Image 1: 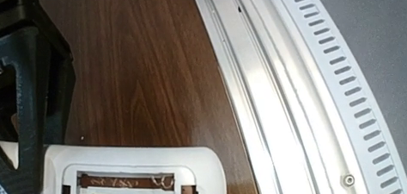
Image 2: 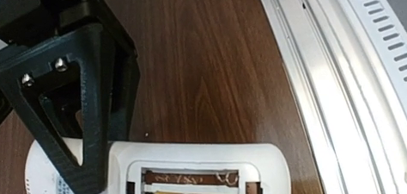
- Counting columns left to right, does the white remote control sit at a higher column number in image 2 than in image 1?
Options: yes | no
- yes
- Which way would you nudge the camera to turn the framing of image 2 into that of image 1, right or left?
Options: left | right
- right
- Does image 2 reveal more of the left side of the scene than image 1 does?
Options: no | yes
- yes
